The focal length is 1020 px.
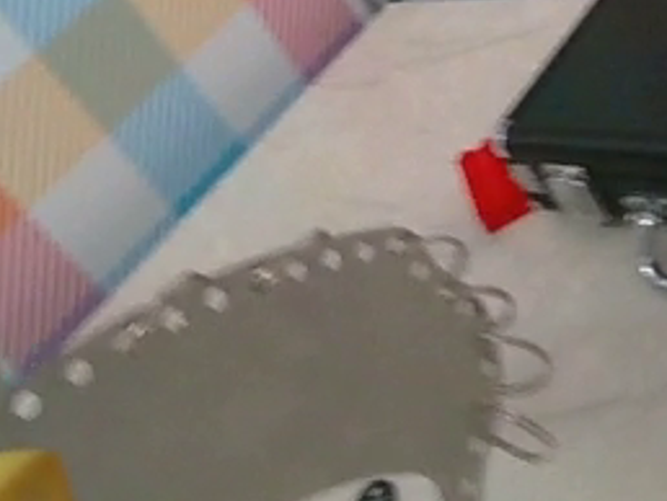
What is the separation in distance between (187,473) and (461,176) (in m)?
0.500

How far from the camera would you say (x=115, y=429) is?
0.172 meters

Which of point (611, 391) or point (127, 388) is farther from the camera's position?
point (611, 391)

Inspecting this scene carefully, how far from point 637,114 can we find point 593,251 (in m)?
0.085

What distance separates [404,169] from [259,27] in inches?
11.24

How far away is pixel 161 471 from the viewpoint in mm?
176

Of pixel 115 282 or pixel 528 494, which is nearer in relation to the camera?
pixel 528 494

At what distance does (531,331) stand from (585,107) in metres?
0.120

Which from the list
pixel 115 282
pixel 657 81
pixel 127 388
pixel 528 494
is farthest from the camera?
pixel 115 282

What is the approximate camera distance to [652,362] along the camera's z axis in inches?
18.25

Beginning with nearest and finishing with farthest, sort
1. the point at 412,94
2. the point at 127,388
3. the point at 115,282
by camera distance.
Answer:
1. the point at 127,388
2. the point at 412,94
3. the point at 115,282

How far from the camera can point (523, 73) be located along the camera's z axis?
0.705m

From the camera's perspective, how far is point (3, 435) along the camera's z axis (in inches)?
6.55

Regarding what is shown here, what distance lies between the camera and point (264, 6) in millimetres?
919

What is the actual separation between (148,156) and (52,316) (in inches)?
5.81

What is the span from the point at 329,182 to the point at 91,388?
1.920ft

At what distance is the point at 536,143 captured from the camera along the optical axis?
524 millimetres

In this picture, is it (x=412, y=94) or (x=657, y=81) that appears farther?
(x=412, y=94)

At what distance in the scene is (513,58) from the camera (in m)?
0.730

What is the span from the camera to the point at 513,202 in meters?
0.590

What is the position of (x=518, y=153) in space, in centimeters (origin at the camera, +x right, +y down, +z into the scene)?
(10.0, -5.2, 53.9)

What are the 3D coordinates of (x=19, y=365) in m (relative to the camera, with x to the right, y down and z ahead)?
(-0.239, 0.085, 0.841)

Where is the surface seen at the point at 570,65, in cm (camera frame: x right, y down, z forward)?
(13.2, -10.3, 55.2)
